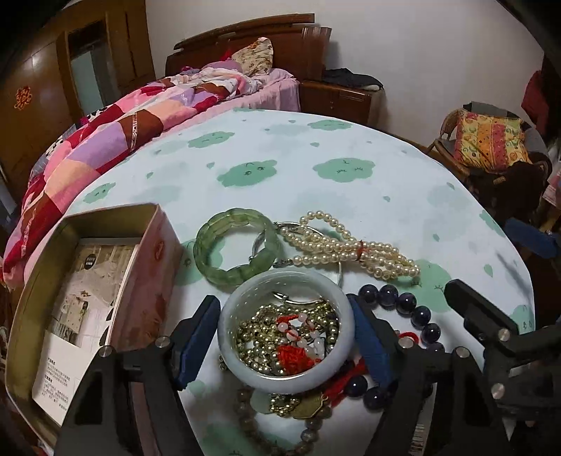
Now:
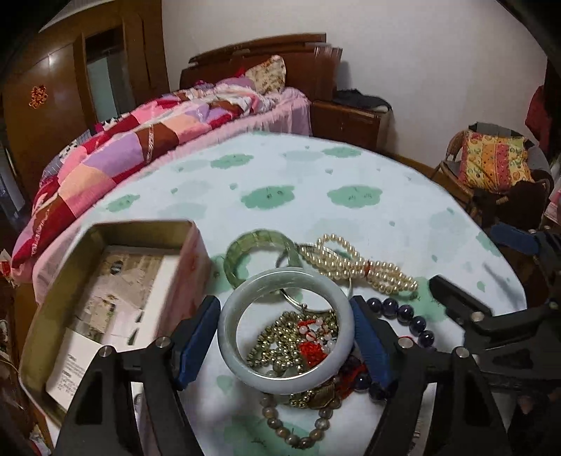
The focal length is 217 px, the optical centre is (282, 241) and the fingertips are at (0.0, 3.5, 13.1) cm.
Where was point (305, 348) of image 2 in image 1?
[286, 350]
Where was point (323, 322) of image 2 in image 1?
[308, 317]
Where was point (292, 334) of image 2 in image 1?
[270, 332]
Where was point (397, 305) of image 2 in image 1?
[396, 294]
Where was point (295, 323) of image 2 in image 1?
[274, 318]
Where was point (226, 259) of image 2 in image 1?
[196, 243]
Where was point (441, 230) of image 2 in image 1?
[441, 207]
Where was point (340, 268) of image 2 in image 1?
[328, 250]
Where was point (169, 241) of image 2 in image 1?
[140, 228]
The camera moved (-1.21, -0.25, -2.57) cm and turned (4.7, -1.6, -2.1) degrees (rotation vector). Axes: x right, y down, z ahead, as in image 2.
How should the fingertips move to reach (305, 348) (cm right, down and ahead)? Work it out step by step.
Match in image 1: (286, 350)
Lens distortion: small
With the camera's turn undone = (286, 350) rotated by (-4.7, 1.6, 2.1) degrees = (288, 374)
Disparity in y = 374 - 348 = 26 px
Pixels from centre = 374 - 241 = 133 px
Depth = (focal length × move down - pixels from centre × move ahead) / disparity = (217 × (-0.25) - 133 × (-2.57)) / 26 = (-54.25 - (-341.81)) / 26 = 287.56 / 26 = 11.1 cm
Right of the camera ≈ 1.3 cm
Down from the camera ≈ 6.0 cm
Offset = (right, down, depth) - fingertips = (1.3, 6.0, 11.1) - (0.0, 3.5, 13.1) = (1.3, 2.5, -2.0) cm
Would closing now pinch that exact spot? no
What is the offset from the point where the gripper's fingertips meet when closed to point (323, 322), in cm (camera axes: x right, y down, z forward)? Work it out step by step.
Match in image 1: (308, 317)
Lens distortion: too large to triangulate
Estimated depth ≈ 13.8 cm
Right of the camera ≈ 2.8 cm
Down from the camera ≈ 5.5 cm
Offset = (right, down, depth) - fingertips = (2.8, 5.5, 13.8) - (0.0, 3.5, 13.1) = (2.8, 2.0, 0.7) cm
Would closing now pinch that exact spot? no
